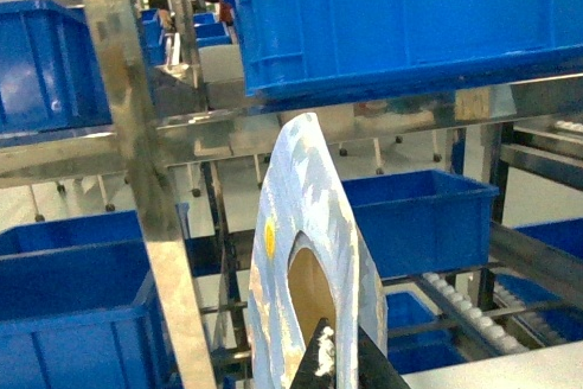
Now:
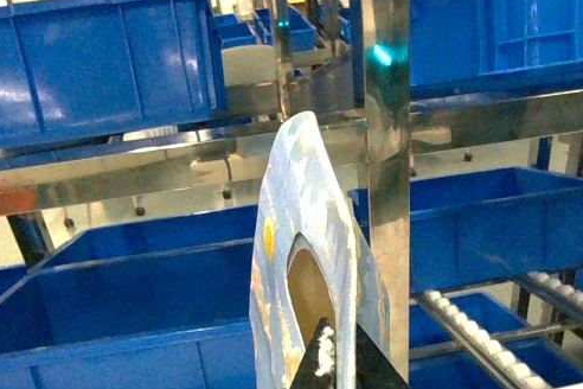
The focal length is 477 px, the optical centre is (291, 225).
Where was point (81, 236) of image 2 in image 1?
[3, 233]
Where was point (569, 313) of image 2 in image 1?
[447, 312]
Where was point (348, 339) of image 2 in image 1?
on the gripper
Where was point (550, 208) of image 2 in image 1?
[440, 210]
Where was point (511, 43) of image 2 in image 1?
[257, 62]
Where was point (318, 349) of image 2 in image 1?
on the gripper
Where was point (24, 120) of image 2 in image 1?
out of view
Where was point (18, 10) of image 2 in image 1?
out of view
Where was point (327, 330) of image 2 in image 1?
on the gripper
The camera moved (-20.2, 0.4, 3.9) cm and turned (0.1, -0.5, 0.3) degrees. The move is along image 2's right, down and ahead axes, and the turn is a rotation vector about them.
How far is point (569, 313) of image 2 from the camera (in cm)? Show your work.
Same point in image 1: (447, 312)
Lens distortion: small
Corrected for the turn = (447, 312) rotated by (-0.1, 0.5, -0.3) degrees = (452, 312)
Shift in x = 452 - 569 = -117 px
Pixels from centre = 452 - 291 = 161 px
Depth = (focal length * move right - pixels from centre * move ahead) / shift = (477 * (-20.2) - 161 * 3.9) / (-117) = (-9635.4 - 627.9) / (-117) = -10263.3 / (-117) = 87.7 cm
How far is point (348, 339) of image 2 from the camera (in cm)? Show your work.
Same point in image 1: it moves with the camera, so can't triangulate
Estimated depth ~ 8.2 cm
